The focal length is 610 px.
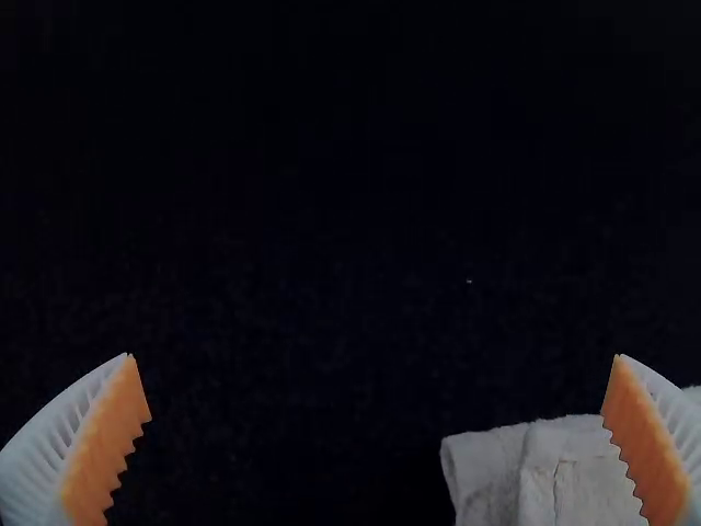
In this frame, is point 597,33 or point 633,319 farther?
point 597,33

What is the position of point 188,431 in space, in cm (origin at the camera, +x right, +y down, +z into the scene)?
(-7.3, 6.0, 21.2)

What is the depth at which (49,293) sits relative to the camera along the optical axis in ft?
0.752

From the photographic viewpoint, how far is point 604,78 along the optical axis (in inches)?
14.83

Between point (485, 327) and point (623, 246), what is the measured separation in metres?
0.099

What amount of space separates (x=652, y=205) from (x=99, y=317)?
11.63 inches

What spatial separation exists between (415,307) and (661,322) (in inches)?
5.02

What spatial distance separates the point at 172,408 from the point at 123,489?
0.131 feet

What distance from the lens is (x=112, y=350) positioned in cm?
22.3

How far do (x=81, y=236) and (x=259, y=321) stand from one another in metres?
0.097

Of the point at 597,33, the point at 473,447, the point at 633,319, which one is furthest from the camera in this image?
the point at 597,33

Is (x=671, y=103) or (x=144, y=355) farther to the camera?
(x=671, y=103)

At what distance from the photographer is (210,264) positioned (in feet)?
0.824

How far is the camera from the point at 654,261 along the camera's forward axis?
295mm

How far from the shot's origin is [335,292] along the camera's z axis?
254 millimetres

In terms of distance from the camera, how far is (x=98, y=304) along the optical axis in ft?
0.760

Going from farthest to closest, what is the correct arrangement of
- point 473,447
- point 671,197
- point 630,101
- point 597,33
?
point 597,33 → point 630,101 → point 671,197 → point 473,447

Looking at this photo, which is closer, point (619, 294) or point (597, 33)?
point (619, 294)

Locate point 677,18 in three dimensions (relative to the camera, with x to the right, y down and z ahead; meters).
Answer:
(0.290, -0.251, 0.472)

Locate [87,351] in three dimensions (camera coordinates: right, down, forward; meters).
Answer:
(-0.122, 0.032, 0.220)

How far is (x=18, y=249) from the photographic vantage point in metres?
0.237

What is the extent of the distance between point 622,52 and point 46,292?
41.9 centimetres

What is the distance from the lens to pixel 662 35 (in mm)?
441
